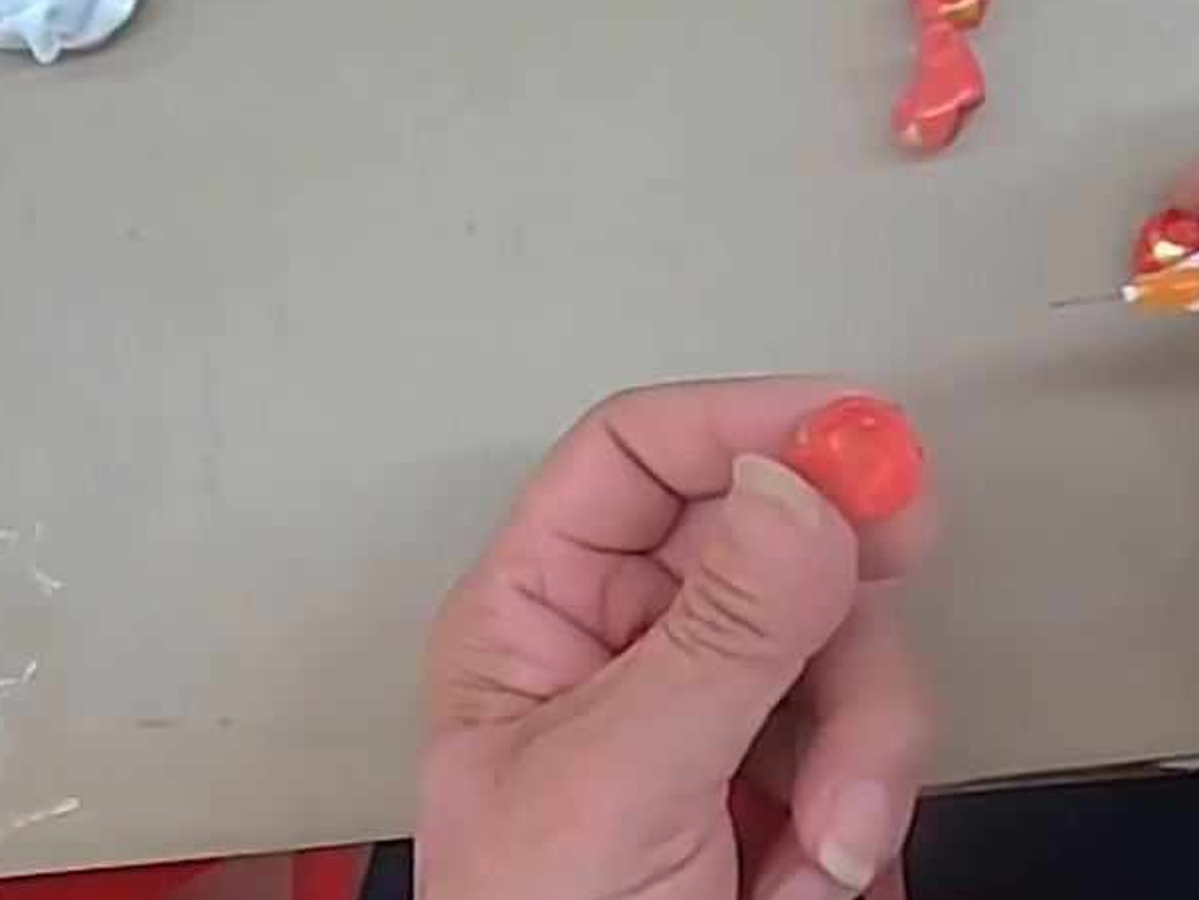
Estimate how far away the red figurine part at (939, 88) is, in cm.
25.0
